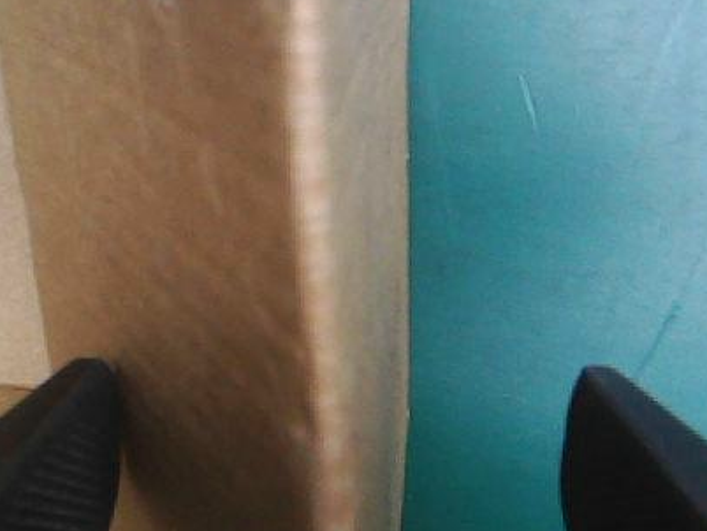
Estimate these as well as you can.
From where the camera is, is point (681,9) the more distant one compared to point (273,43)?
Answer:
yes
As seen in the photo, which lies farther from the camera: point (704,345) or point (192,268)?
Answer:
point (704,345)
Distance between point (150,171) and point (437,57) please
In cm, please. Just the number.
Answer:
8.8
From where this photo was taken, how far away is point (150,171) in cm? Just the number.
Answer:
9.9
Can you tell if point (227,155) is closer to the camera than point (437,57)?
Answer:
yes
